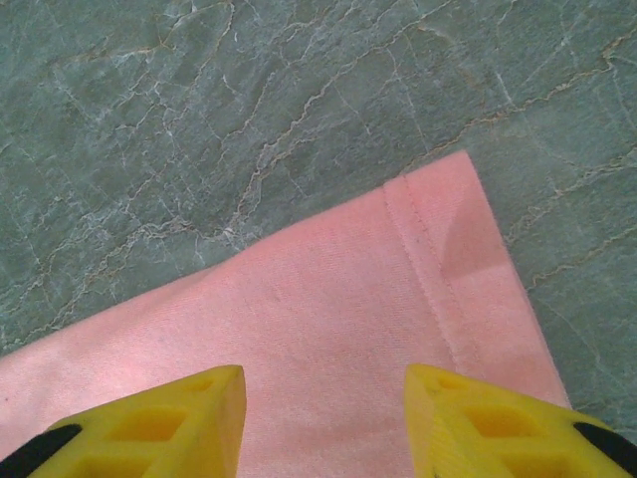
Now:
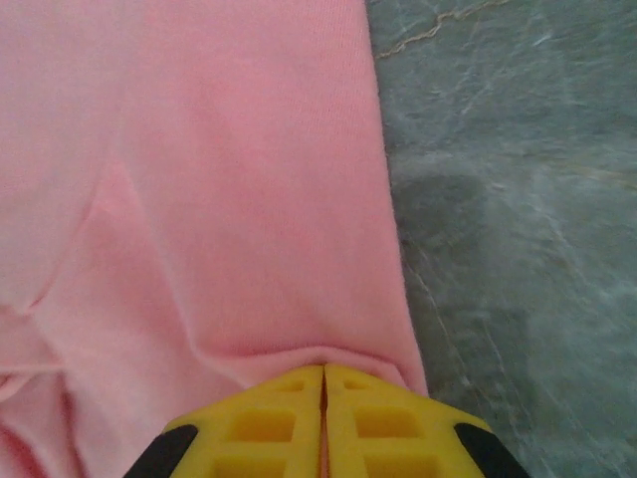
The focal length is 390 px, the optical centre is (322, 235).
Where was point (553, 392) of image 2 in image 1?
[92, 184]
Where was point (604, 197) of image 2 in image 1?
[83, 68]
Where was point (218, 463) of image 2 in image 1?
on the gripper
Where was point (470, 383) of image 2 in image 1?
[58, 198]
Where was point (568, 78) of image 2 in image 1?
[53, 14]
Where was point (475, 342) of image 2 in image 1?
[54, 173]
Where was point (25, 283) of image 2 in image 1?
out of view
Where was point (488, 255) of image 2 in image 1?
[47, 122]
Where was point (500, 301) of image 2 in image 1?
[58, 145]
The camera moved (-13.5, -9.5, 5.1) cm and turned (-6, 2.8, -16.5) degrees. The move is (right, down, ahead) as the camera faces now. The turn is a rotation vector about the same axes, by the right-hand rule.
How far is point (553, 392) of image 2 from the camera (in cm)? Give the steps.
Match in image 1: (92, 184)
Lens distortion: small
Corrected for the turn = (92, 184) rotated by (6, -2.8, 16.5) degrees = (90, 70)
Shift in x = 90 - 553 = -463 px
Pixels from centre = 90 - 322 = -232 px
Depth = (focal length · move right - pixels from centre · move ahead) / shift = (390 · (-13.5) - (-232) · 5.1) / (-463) = (-5265 - (-1183.2)) / (-463) = -4081.8 / (-463) = 8.8 cm
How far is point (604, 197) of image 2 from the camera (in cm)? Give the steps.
Match in image 1: (83, 68)
Lens distortion: small
Corrected for the turn = (83, 68) rotated by (6, -2.8, 16.5) degrees = (110, -60)
Shift in x = 110 - 604 = -494 px
Pixels from centre = 110 - 322 = -212 px
Depth = (focal length · move right - pixels from centre · move ahead) / shift = (390 · (-13.5) - (-212) · 5.1) / (-494) = (-5265 - (-1081.2)) / (-494) = -4183.8 / (-494) = 8.5 cm
